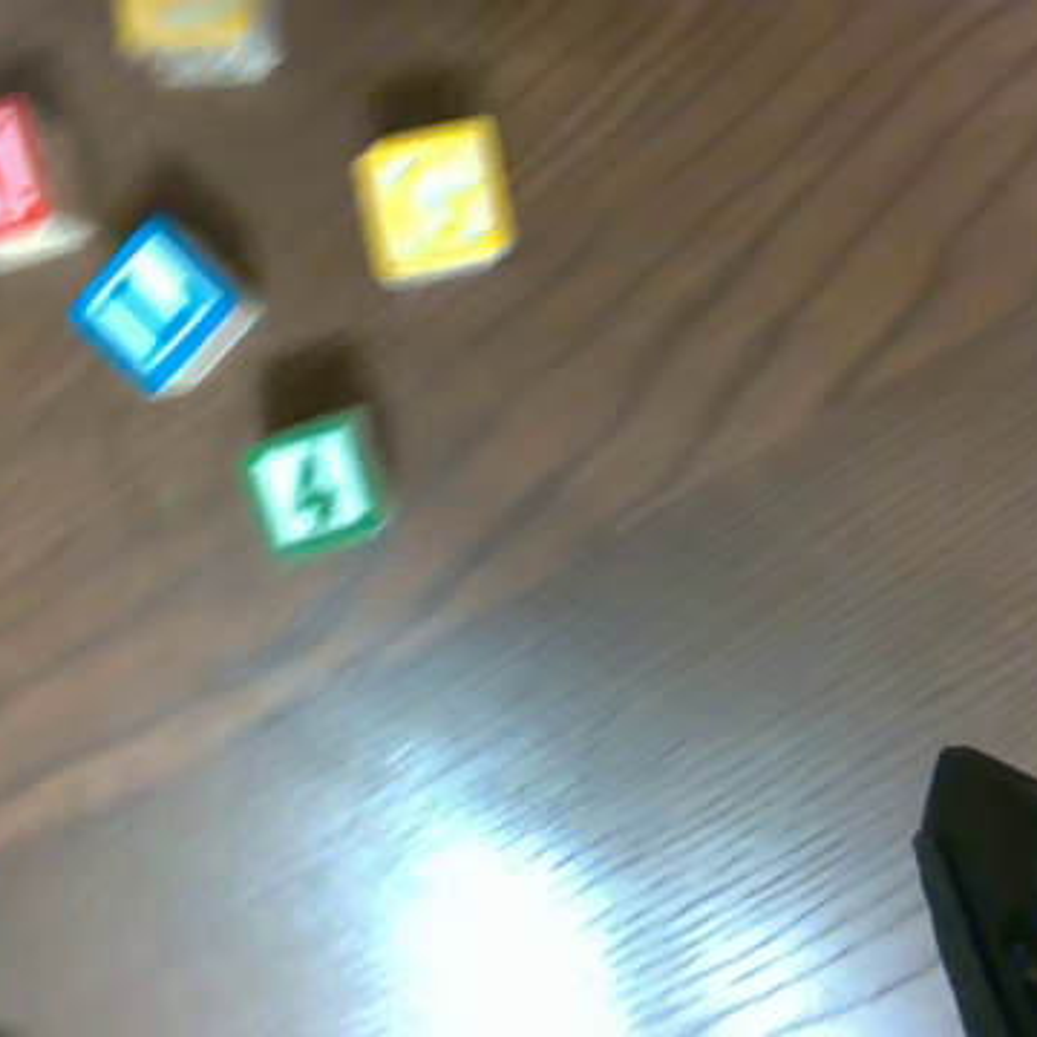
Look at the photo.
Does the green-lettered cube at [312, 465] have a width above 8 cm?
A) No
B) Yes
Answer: A
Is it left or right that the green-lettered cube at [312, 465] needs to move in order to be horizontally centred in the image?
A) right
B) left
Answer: A
